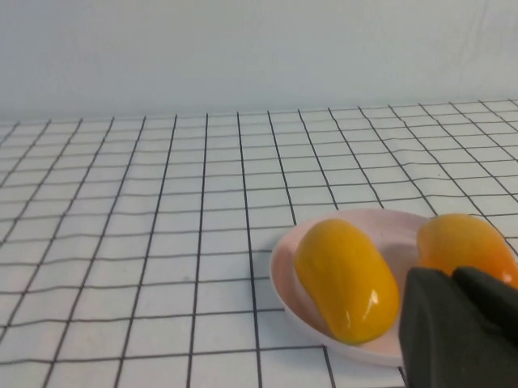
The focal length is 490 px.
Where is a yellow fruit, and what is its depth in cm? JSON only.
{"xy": [342, 271], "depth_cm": 34.0}
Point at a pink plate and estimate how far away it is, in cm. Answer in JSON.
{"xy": [391, 228], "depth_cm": 46.3}
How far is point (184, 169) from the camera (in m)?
0.60
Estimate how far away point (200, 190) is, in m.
0.56
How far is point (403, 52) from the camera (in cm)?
74.8
